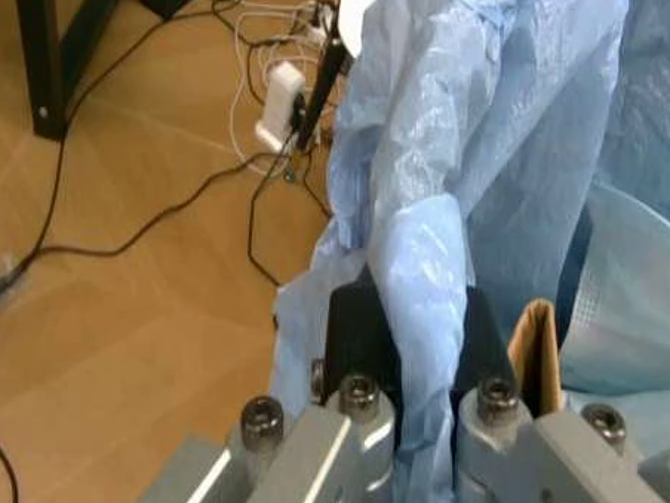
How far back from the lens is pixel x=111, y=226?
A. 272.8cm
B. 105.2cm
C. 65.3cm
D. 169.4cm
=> B
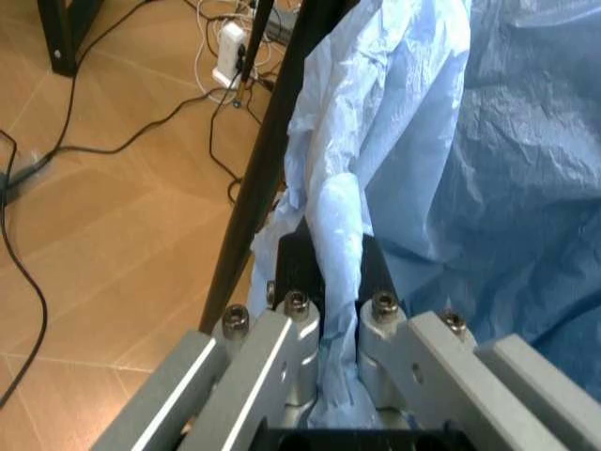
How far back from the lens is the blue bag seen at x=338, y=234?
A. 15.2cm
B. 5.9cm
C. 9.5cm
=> C
